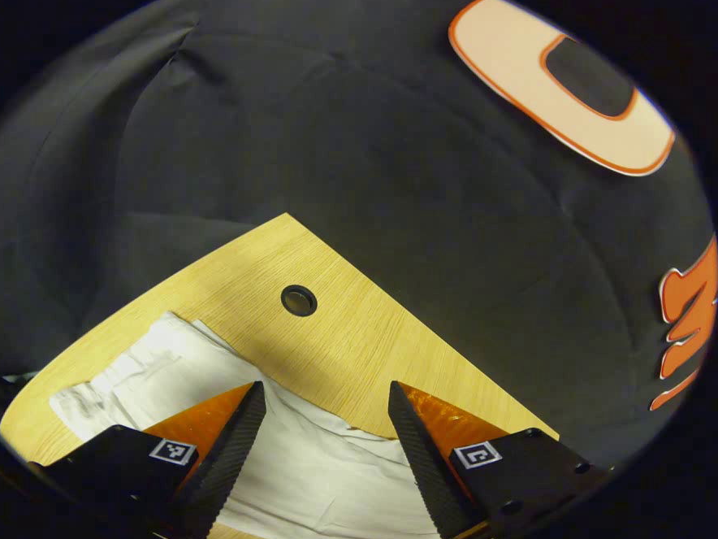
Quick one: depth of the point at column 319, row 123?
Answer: Approximately 32.9 cm.
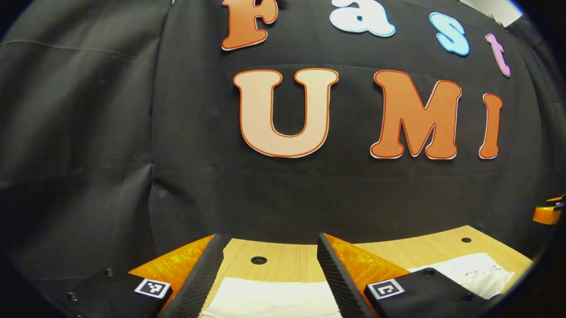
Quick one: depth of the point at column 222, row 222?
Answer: Approximately 74.9 cm.
